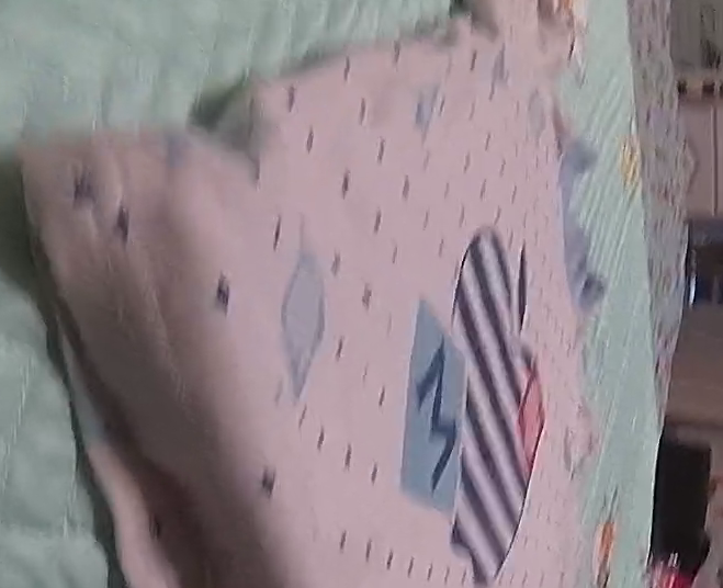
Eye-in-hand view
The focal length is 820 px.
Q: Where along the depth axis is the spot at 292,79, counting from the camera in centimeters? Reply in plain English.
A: 20.3 cm, roughly.
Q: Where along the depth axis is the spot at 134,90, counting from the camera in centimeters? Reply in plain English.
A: 15.6 cm, roughly.
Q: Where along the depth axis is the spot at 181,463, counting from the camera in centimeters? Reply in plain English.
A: 15.4 cm, roughly.
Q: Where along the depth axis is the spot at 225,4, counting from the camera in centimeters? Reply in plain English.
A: 18.4 cm, roughly.
